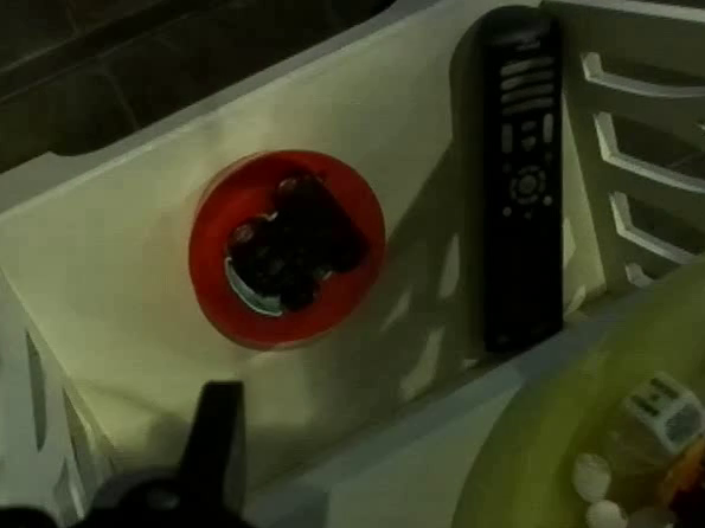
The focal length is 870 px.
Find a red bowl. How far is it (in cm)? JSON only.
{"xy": [332, 306], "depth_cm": 51.9}
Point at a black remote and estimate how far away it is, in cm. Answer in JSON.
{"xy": [525, 186], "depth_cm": 55.1}
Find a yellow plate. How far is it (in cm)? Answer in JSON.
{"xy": [550, 449], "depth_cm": 25.0}
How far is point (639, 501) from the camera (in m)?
0.26
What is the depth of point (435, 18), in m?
0.51
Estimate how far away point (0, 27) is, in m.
0.63
